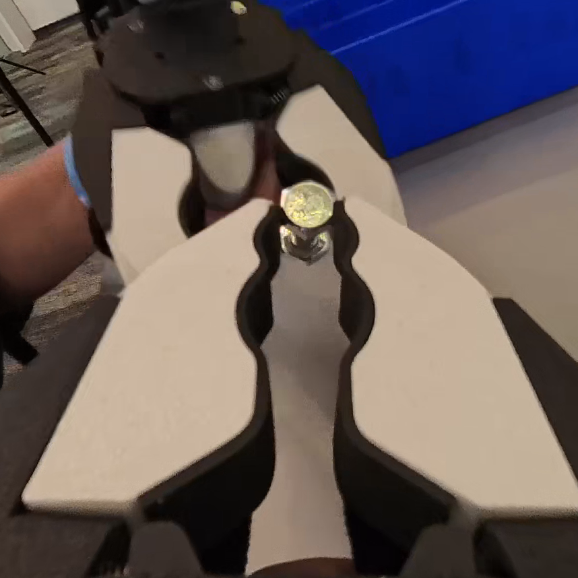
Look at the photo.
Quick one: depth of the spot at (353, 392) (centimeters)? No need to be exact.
It's 8 centimeters away.
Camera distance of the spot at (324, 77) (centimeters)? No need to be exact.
The camera is 20 centimeters from the spot at (324, 77).
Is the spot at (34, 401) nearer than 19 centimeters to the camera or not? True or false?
true
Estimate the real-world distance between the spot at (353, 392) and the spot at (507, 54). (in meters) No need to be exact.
About 0.37 meters.
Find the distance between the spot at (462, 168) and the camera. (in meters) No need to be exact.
The spot at (462, 168) sits about 0.39 meters away.
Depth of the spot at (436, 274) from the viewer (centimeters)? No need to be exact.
Approximately 10 centimeters.
